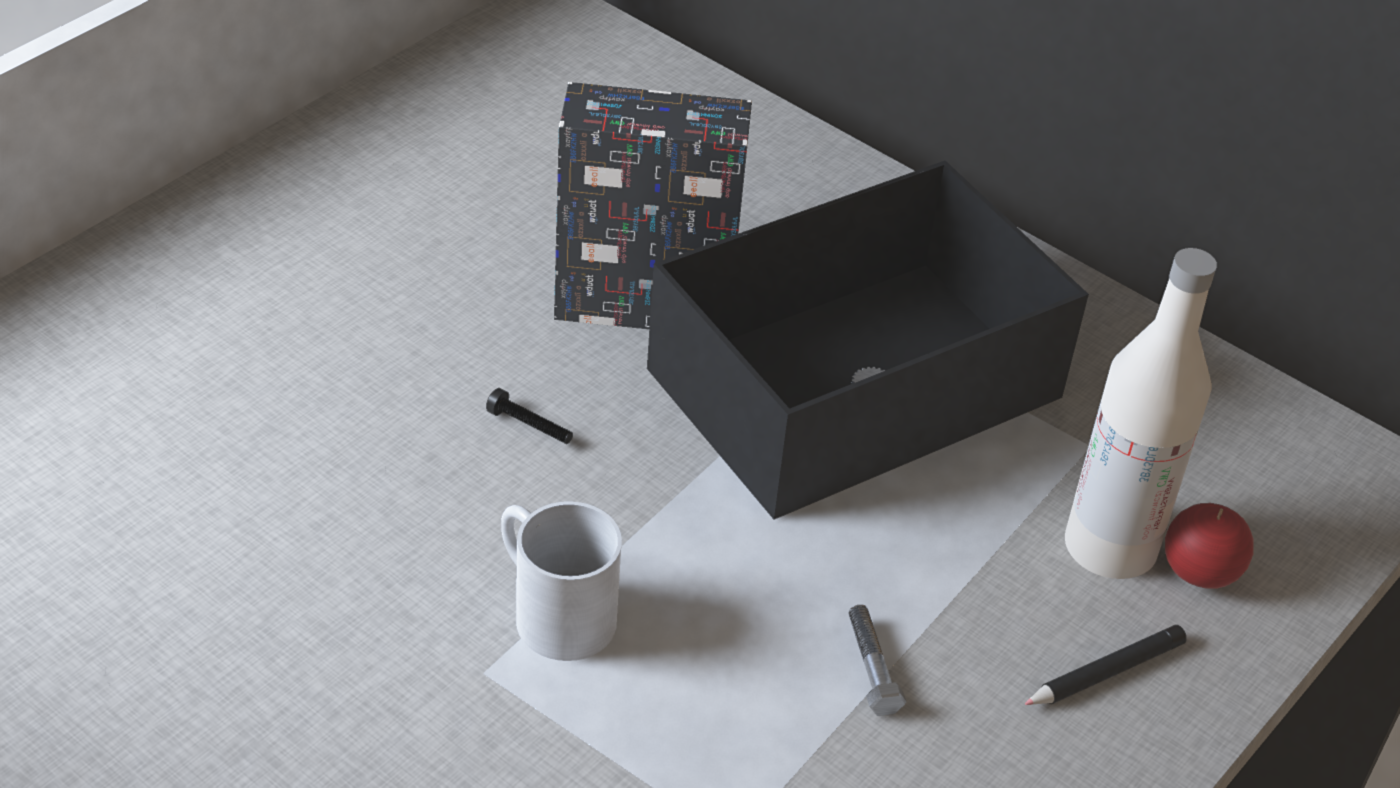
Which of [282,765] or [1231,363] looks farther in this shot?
[1231,363]

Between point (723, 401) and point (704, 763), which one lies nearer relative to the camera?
point (704, 763)

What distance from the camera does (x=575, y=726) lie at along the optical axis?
5.168 feet

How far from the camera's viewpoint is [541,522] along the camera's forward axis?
1608mm

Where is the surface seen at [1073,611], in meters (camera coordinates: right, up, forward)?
(0.293, -0.171, 1.687)

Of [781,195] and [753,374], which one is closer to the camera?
[753,374]

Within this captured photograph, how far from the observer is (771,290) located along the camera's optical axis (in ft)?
6.134

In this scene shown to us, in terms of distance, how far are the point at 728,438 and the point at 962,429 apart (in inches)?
7.98

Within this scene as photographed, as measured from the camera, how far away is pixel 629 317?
1880 mm

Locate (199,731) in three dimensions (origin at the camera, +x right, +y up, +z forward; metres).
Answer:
(-0.361, -0.243, 1.550)

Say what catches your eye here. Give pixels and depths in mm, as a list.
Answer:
- bolt (525,416): 1780 mm
- box (640,192): 1782 mm

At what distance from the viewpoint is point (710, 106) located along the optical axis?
177.5cm

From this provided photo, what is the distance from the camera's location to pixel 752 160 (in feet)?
6.796

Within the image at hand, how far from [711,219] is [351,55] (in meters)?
0.502

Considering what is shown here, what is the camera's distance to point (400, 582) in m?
1.663

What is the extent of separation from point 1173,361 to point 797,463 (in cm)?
30.9

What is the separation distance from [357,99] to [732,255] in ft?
1.619

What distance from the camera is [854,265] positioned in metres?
1.912
